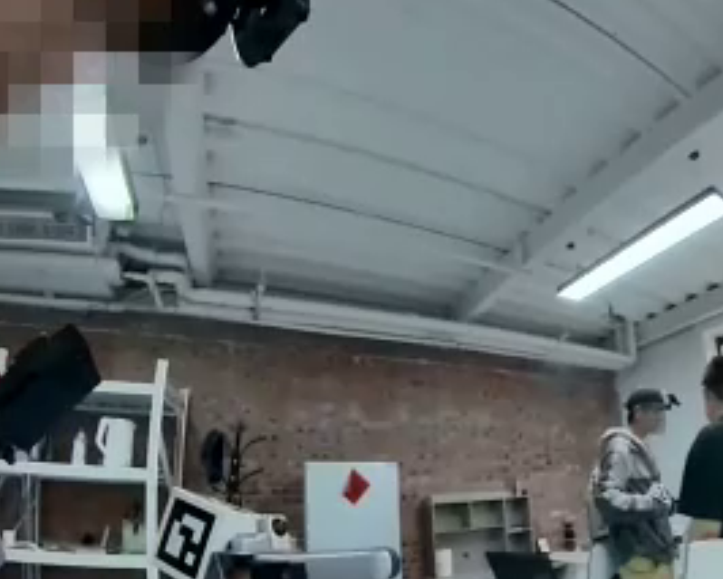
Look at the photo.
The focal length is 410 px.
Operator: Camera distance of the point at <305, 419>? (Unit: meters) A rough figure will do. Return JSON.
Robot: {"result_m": 2.94}
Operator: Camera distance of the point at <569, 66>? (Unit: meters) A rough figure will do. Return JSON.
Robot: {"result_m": 1.50}
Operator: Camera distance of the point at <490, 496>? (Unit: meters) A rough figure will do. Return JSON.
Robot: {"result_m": 2.79}
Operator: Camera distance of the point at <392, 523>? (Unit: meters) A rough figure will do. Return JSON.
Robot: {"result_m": 2.14}
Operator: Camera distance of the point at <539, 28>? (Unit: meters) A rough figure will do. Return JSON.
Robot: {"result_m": 1.40}
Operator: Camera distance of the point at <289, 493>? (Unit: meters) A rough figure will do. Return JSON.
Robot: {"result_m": 2.68}
